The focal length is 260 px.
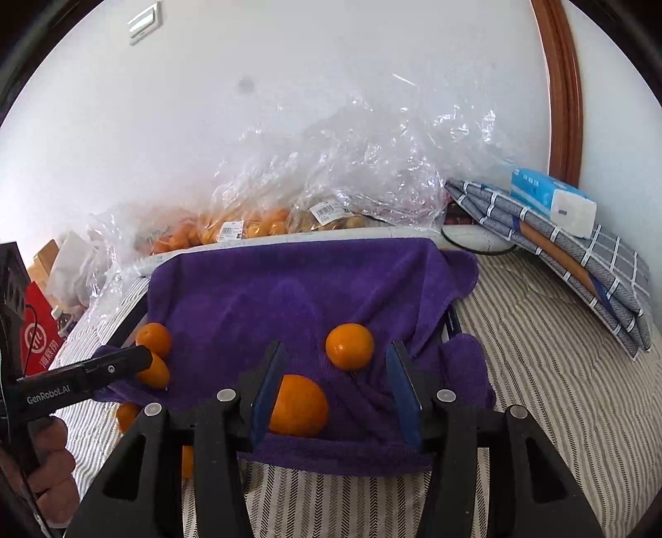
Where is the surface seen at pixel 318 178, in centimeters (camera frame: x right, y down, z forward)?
(-2.4, -14.6, 34.6)

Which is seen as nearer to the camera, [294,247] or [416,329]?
[416,329]

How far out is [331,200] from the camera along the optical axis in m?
0.342

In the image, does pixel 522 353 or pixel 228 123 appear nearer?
pixel 522 353

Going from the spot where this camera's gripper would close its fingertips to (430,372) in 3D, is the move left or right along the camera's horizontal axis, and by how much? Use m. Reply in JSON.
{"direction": "right", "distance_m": 0.063}

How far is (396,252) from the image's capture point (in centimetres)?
24.9

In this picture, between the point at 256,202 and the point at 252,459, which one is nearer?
the point at 252,459

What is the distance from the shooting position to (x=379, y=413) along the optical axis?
143 mm

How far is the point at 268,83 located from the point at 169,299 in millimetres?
360

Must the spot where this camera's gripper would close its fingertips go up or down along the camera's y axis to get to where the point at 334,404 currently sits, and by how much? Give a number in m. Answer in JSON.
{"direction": "down", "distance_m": 0.046}

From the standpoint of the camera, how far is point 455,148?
0.217m

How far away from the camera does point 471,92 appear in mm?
182

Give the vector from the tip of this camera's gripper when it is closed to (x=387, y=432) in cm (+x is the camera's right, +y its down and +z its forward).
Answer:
(3.0, 5.5, 0.2)

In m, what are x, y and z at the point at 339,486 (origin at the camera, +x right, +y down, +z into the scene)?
(0.002, 0.121, 0.113)

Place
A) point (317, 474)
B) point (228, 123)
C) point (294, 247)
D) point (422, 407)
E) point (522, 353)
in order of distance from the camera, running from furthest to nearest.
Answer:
point (228, 123)
point (294, 247)
point (522, 353)
point (317, 474)
point (422, 407)

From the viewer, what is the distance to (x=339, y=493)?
10.9cm

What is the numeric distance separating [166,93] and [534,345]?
2.132ft

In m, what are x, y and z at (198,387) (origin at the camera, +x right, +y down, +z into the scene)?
(-0.113, 0.088, 0.176)

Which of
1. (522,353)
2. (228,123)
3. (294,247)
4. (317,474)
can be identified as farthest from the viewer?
(228,123)

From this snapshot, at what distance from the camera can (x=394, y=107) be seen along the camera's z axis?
0.833ft

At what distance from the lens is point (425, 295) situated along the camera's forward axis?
20.4cm

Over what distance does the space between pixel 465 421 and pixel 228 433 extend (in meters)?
0.071

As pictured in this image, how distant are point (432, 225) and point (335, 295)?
0.133 m

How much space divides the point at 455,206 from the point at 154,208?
1.598 feet

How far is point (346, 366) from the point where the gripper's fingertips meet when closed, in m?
0.043

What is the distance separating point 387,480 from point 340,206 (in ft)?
1.069

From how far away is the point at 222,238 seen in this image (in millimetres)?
374
